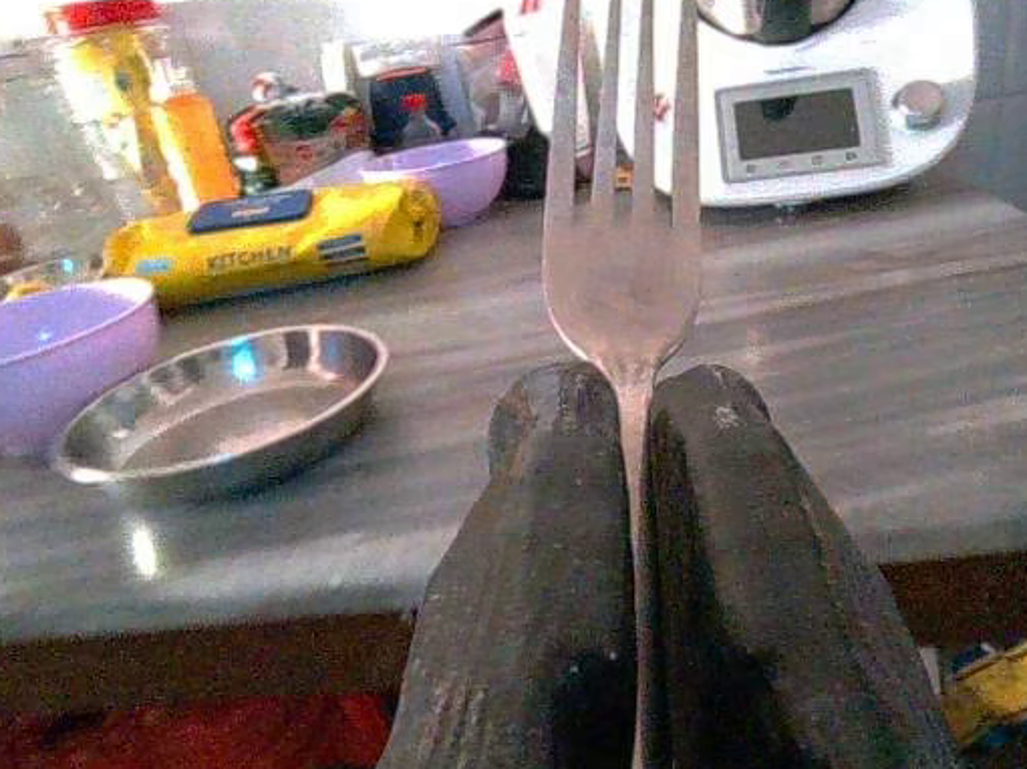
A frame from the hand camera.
How much length does the yellow packet have? Answer: Around 9.9 in
Give an estimate of the distance between the yellow packet at 355,228 and the purple bowl at 29,359. Answer: Around 9.8 in
For this image, determine the depth of the yellow packet. Answer: Around 23.5 in
